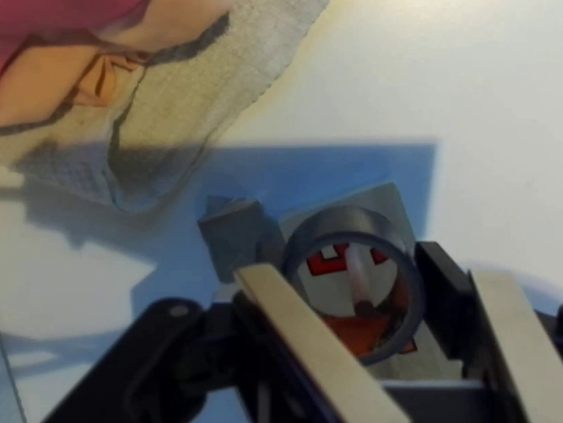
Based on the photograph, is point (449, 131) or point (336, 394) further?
point (449, 131)

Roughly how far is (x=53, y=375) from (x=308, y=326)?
21.8 cm

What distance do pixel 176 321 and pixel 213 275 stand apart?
0.131 m

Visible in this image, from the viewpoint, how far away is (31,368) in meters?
0.265

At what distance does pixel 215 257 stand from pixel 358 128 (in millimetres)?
88

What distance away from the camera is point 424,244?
0.563 ft

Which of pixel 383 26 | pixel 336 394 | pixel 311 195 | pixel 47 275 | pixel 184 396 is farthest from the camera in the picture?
pixel 47 275

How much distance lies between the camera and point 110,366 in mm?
92

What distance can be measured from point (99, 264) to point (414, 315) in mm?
156

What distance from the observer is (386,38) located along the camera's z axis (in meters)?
0.200

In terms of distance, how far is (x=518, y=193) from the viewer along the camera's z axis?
8.47 inches

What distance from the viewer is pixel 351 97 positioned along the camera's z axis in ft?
0.684

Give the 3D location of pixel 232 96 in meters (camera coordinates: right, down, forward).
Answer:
(-0.021, -0.048, 0.207)

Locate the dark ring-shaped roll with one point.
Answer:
(353, 218)

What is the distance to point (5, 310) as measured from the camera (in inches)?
10.05

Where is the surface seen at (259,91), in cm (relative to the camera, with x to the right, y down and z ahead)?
(-0.9, -5.1, 20.7)

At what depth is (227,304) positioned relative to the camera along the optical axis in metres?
0.128

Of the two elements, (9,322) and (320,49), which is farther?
(9,322)

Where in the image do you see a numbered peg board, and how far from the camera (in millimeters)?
(386, 200), 211 millimeters
